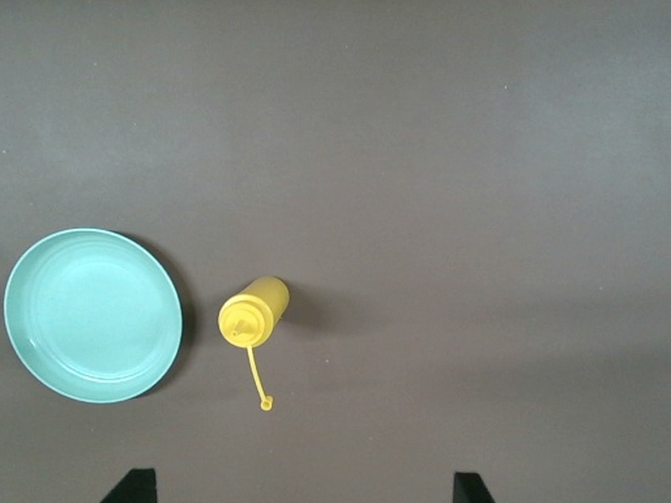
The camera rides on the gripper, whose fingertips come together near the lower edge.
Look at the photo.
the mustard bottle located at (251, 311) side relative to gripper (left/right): left
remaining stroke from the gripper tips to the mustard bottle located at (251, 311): 0.266 meters
